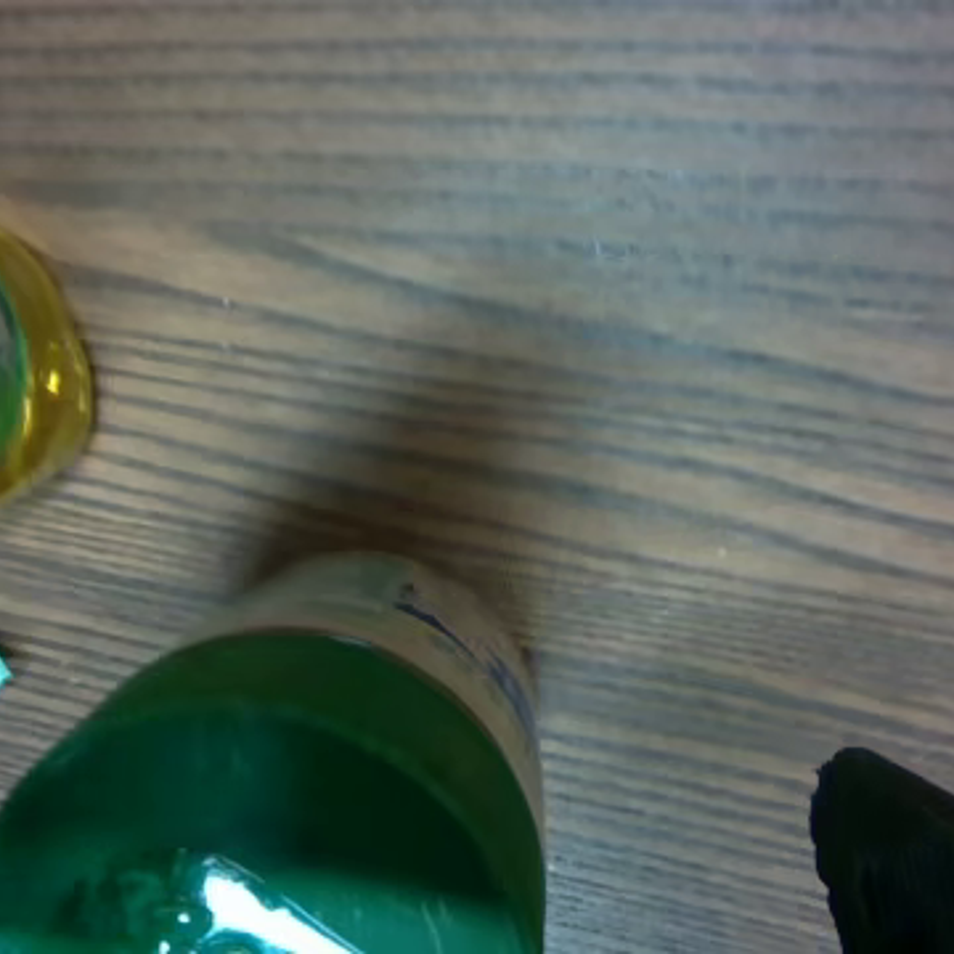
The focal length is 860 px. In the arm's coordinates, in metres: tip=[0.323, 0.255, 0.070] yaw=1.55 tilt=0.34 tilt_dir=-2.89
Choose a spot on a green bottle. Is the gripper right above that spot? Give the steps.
Green bottle: at (282, 806)
Where the gripper would land: (404, 788)
Error right in the picture ≈ -0.011 m
Error up in the picture ≈ 0.002 m
Picture right, in the arm's axes = (cos(yaw), sin(yaw)) = (cos(1.55), sin(1.55)) = (0.021, 1.000)
Picture up, in the arm's axes = (-sin(yaw), cos(yaw)) = (-1.000, 0.021)
Move = error right · picture right + error up · picture up = -0.011 · (0.021, 1.000) + 0.002 · (-1.000, 0.021) = (-0.002, -0.011) m
Target = tip + move = (0.323, 0.255) + (-0.002, -0.011) = (0.321, 0.244) m
Length of the move = √((-0.002)² + (-0.011)²) = 0.011 m
Lined up (within 0.02 m)? 0.011 < 0.02, so yes
